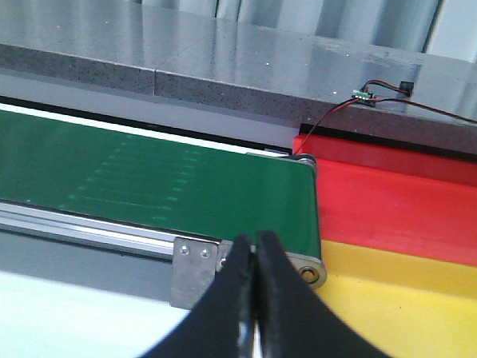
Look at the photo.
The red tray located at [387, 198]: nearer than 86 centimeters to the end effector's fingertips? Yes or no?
yes
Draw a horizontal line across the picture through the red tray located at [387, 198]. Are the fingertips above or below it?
below
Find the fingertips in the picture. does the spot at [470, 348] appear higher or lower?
lower
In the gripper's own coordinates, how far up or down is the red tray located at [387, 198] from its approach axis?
down: 16.3 centimeters
